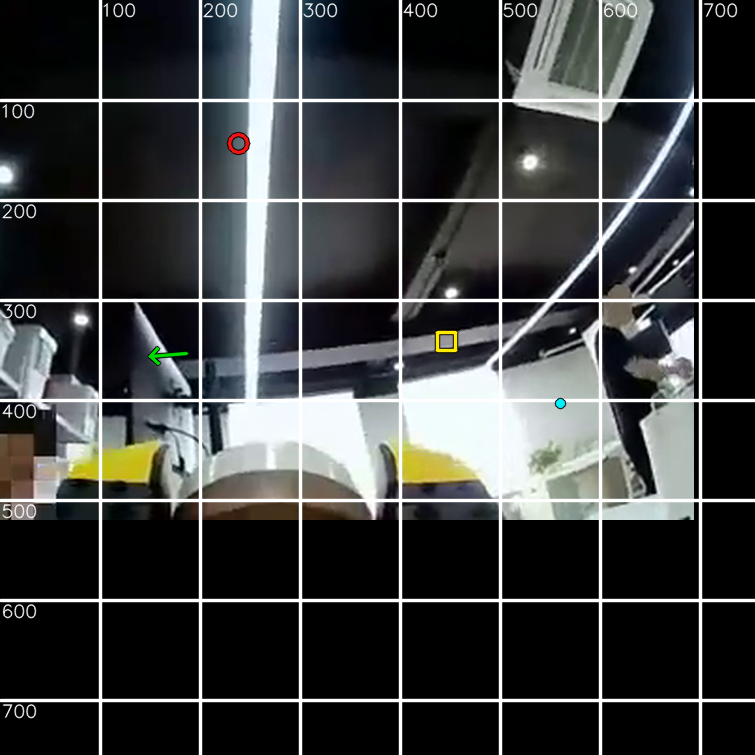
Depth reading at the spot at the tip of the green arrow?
0.83 metres
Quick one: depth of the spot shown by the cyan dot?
4.80 metres
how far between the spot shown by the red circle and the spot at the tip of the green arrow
1.63 metres
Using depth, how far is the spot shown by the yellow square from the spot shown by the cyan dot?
2.20 metres
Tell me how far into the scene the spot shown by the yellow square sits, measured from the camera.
4.53 metres
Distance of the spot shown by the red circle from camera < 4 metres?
yep
